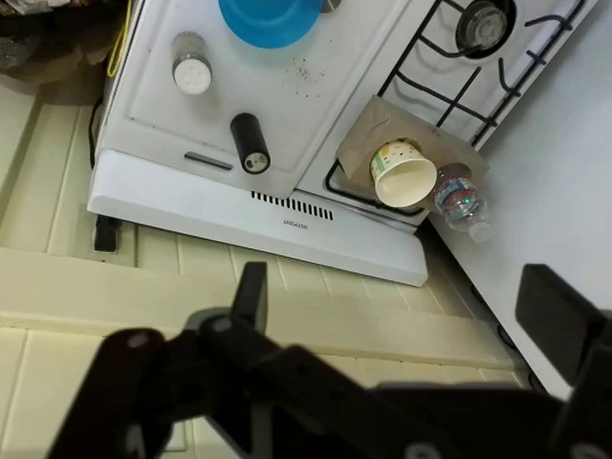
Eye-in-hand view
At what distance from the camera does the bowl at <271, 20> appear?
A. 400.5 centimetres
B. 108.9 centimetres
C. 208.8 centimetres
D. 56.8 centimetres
D
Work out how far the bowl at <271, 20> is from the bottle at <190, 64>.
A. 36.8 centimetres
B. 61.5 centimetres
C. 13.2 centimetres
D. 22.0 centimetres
C
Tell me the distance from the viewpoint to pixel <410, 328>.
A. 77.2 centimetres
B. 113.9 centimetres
A
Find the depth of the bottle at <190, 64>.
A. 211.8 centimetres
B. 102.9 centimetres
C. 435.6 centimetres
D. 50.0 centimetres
D
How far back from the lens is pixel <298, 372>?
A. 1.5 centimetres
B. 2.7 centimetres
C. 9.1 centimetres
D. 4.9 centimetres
C
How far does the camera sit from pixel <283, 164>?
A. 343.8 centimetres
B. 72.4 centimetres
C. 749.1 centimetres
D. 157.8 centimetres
B
